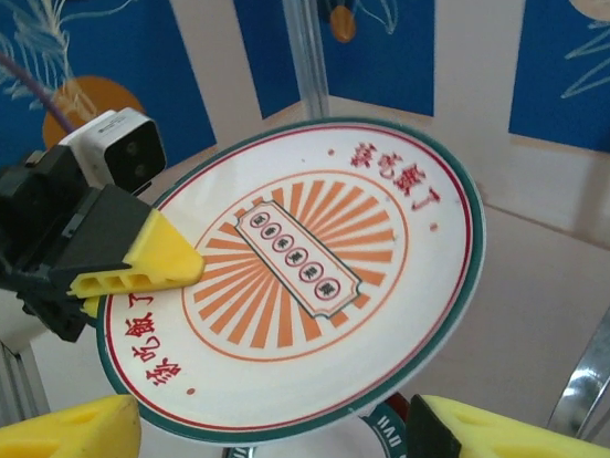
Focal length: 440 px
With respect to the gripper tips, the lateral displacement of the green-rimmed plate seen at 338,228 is 3.1 cm right.
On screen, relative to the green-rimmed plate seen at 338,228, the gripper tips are lower.
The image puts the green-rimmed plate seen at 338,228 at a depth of 20.7 cm.
